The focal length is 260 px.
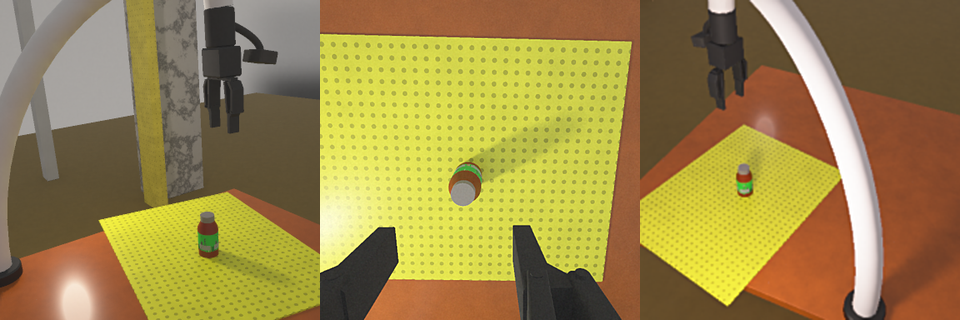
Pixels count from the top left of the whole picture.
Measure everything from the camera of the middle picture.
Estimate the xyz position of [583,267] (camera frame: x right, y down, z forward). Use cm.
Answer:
(17.9, 18.5, 43.4)

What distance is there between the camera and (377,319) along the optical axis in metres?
0.470

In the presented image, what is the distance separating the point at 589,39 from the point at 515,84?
0.406 ft

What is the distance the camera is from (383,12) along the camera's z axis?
1.202 feet

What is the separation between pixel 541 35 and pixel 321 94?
33.4cm

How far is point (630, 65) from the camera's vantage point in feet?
1.212

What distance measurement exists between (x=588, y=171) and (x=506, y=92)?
179 millimetres

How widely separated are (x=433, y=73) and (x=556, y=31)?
0.616 ft

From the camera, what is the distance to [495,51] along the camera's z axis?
369 mm

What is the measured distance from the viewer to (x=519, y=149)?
39.7 cm

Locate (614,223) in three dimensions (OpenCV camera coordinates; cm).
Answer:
(22.5, 10.6, 42.0)

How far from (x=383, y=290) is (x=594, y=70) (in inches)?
19.69

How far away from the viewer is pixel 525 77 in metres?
0.375

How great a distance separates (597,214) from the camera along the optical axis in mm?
414

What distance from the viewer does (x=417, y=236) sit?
16.98 inches

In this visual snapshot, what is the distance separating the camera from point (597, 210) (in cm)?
41.3

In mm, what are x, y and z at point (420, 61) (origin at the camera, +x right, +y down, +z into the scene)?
(-86, -143, 375)

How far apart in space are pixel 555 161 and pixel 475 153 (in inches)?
4.94
